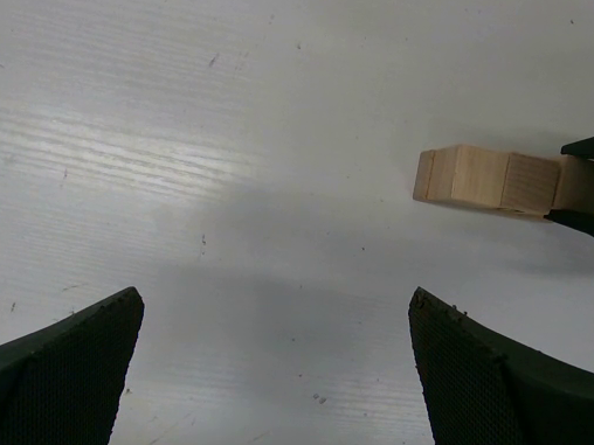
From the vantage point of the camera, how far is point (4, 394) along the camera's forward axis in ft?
0.259

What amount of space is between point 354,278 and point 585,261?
15.9 centimetres

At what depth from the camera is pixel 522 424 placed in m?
0.076

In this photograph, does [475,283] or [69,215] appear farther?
[475,283]

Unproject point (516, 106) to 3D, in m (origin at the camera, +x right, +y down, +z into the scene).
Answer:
(0.138, -0.073, 0.294)

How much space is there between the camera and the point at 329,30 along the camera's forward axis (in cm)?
27.3

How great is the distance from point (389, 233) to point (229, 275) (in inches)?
3.98

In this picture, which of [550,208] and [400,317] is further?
[400,317]

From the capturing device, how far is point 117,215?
0.850 feet

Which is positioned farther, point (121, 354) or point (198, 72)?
point (198, 72)

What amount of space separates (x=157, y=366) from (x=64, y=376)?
176 mm

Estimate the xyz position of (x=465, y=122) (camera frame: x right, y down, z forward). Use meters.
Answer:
(0.105, -0.062, 0.289)

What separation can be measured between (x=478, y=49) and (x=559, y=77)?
0.058 metres

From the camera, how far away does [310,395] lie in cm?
28.1

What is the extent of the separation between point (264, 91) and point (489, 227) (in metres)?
0.164

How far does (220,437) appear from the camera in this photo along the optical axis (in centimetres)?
27.4

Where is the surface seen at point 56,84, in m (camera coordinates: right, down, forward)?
(-0.131, -0.075, 0.251)

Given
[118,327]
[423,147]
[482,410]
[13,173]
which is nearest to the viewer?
[482,410]

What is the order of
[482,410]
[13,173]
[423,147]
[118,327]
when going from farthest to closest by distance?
[423,147]
[13,173]
[118,327]
[482,410]

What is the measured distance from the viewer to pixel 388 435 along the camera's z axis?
29.1 centimetres

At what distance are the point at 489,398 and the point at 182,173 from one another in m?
0.213

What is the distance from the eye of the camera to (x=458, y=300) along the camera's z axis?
29.4 centimetres

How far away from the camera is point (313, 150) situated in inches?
10.82
